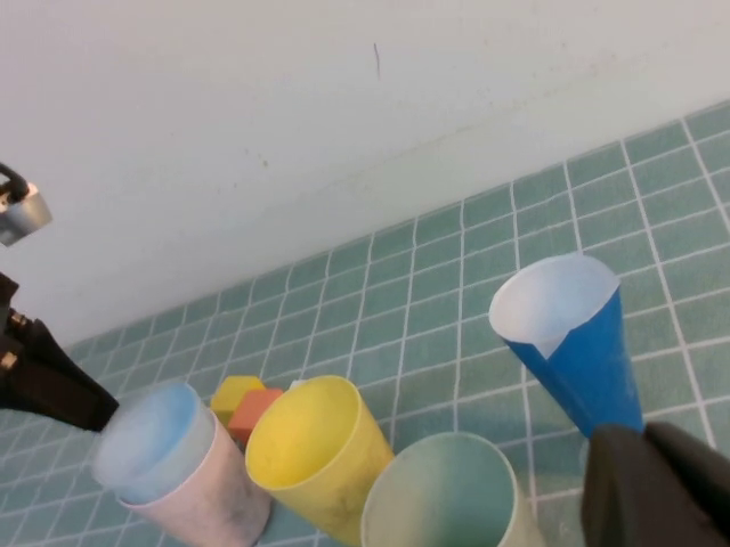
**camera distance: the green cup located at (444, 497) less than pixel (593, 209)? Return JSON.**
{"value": true}

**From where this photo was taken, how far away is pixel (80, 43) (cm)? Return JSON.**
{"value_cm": 57.7}

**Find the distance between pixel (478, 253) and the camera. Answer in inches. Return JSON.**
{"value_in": 22.3}

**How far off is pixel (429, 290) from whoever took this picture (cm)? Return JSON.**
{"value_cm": 56.4}

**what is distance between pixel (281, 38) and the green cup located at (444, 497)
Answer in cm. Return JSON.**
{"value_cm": 37.8}

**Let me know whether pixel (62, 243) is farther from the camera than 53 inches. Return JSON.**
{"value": false}

